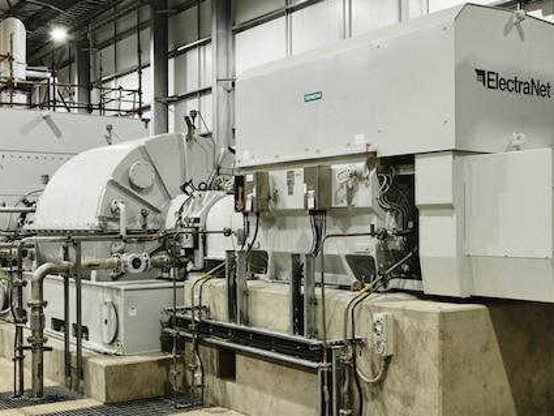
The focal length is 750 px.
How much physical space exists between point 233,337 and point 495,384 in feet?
6.55

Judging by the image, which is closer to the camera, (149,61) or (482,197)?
(482,197)

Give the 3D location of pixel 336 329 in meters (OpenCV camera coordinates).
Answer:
(0.38, 0.78, 4.79)

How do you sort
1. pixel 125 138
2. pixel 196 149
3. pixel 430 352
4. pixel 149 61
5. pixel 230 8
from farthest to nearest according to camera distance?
pixel 149 61
pixel 230 8
pixel 125 138
pixel 196 149
pixel 430 352

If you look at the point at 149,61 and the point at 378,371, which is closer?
the point at 378,371

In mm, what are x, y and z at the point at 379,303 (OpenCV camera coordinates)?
(620, 576, 4540)

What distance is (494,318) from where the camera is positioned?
4408 millimetres

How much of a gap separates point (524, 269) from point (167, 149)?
4.22 m

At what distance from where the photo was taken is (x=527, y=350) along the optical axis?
15.1 ft

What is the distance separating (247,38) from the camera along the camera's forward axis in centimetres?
1400

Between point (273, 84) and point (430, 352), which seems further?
point (273, 84)

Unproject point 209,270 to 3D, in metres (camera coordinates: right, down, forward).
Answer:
(-0.60, 0.55, 6.58)

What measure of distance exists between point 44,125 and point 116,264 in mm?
5274

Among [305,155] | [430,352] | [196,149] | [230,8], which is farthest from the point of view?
[230,8]

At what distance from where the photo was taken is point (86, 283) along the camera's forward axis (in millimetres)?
6972

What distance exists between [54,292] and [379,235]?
13.7 ft

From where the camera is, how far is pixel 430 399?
4.14 metres

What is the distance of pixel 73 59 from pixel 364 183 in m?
16.1

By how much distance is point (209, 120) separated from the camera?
1488 cm

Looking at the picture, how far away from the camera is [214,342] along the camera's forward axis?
19.0 feet

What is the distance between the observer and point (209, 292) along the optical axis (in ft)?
19.8

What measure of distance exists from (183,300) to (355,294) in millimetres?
2252

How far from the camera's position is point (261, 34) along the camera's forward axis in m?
13.7
